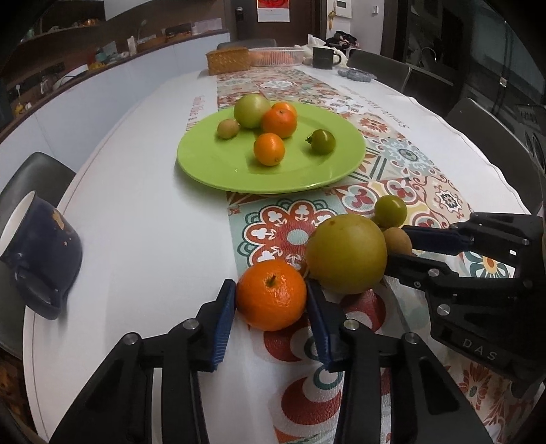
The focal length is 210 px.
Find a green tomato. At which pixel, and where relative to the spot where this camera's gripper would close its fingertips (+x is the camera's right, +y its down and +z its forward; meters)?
(391, 211), offset (0.097, -0.051, 0.018)

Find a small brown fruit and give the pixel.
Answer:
(398, 240)

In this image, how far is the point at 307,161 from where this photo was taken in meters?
0.212

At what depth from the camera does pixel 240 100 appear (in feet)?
0.757

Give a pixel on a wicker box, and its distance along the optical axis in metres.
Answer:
(228, 61), 0.572 metres

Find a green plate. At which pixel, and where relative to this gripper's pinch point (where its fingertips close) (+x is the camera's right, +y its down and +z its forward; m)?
(218,170), offset (-0.050, -0.095, 0.064)

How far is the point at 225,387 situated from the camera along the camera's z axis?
99mm

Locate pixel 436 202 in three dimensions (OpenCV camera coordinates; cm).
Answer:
(18.9, -3.4, 18.2)

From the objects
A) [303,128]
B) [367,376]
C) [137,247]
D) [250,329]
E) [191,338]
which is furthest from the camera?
[303,128]

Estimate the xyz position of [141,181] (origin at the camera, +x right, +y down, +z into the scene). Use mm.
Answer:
(-159, -63, 218)

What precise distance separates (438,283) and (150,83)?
205.8cm

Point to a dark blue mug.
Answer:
[38,253]

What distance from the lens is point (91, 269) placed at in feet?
0.480

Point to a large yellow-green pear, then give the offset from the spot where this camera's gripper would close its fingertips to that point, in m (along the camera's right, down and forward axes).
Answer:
(346, 253), offset (0.039, -0.024, -0.028)

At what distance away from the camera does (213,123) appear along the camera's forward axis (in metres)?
0.257

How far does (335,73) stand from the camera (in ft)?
1.929

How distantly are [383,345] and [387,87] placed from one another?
2.583 feet

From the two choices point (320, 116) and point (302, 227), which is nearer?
point (302, 227)

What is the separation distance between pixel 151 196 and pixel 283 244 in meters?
0.153

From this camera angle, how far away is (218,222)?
0.567ft

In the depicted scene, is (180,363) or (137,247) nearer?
(180,363)

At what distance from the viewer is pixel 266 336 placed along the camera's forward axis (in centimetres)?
11.8

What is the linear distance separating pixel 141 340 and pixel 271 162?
178 mm
